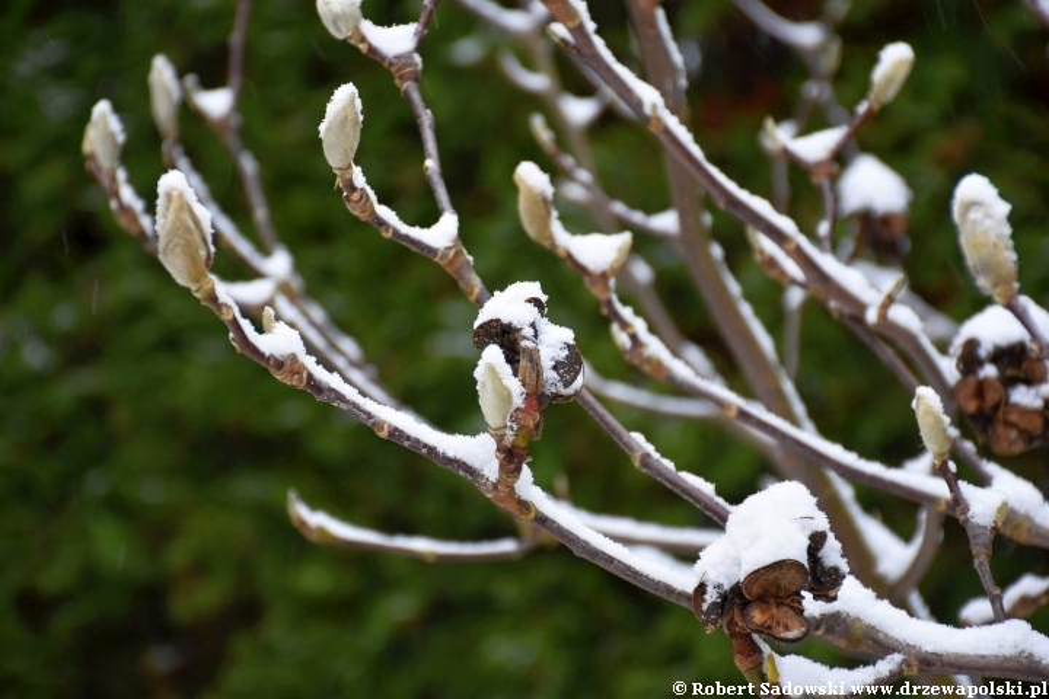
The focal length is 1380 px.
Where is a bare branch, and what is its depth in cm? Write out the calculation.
Pixel: (398, 543)
Edge pixels: (290, 517), (523, 555)
Size in pixels = √((523 − 290)² + (555 − 517)²) = 236 px
Real size ≈ 6.8 cm
Distance = focal length × real size ÷ size in pixels = 1380 × 6.8 ÷ 236 = 39.8 cm
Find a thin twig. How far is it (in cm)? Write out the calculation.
Pixel: (975, 538)
Edge pixels: (944, 460), (1004, 619)
Size in pixels = √((1004 − 944)² + (619 − 460)²) = 170 px
Real size ≈ 3.8 cm
Distance = focal length × real size ÷ size in pixels = 1380 × 3.8 ÷ 170 = 30.8 cm
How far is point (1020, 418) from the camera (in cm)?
36.5
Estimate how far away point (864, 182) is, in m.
0.502
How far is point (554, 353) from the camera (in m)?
0.295
